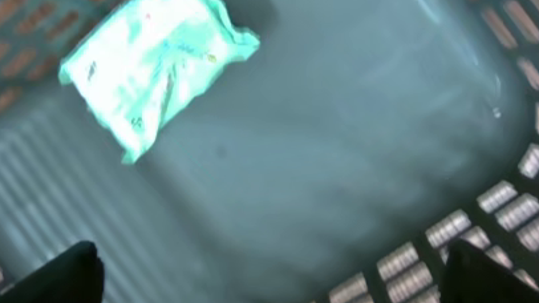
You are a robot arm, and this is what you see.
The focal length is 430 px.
1. remaining fingertip advance to the pale green pouch?
A. 111mm
B. 181mm
B
2. Estimate the left/right move needed to align the gripper with the pale green pouch.
A. right 60mm
B. left 60mm
B
